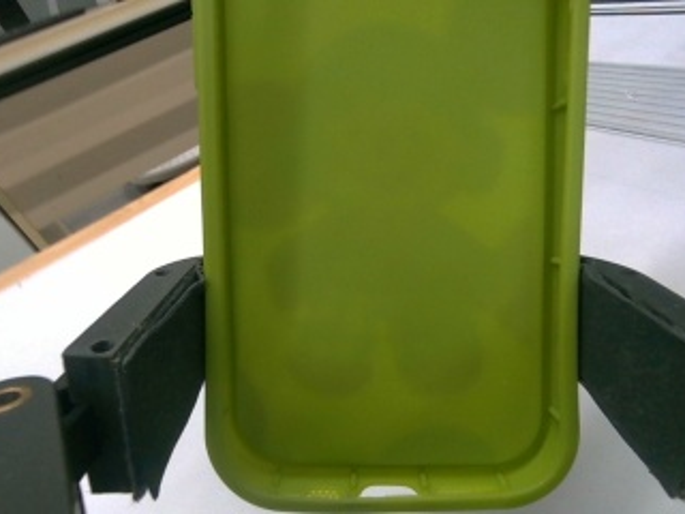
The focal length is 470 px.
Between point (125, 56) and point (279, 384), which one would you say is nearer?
point (279, 384)

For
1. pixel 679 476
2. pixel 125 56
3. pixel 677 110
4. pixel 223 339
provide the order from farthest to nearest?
1. pixel 125 56
2. pixel 677 110
3. pixel 223 339
4. pixel 679 476

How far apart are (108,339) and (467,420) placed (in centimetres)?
6.6

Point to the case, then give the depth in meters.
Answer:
[390, 247], 0.093 meters

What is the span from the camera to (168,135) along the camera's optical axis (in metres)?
1.39

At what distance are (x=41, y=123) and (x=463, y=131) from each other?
1409 millimetres

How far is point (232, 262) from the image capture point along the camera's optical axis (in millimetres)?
93

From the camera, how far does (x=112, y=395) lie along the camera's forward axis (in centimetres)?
6.0

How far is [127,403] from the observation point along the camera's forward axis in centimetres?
6.2

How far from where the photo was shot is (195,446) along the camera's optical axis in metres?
0.20

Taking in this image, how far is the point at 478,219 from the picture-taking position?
0.302 feet

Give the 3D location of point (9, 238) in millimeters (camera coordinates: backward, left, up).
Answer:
(-1239, 897, 49)

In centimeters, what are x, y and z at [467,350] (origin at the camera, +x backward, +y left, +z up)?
(-9.1, -2.5, -1.8)

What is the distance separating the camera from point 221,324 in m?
0.09

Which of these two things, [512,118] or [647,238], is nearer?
[512,118]

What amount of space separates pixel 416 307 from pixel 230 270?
3.7 cm

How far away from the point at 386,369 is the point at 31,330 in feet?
1.03

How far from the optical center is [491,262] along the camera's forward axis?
92mm
